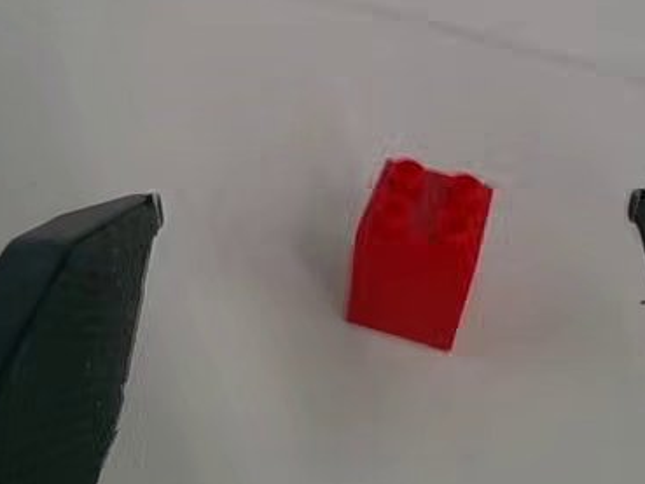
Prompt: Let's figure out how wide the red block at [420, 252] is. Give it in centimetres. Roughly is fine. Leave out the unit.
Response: 3

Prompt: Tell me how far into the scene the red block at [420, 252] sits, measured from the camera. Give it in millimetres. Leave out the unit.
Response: 162

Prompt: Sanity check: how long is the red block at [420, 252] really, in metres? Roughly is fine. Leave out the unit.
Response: 0.04

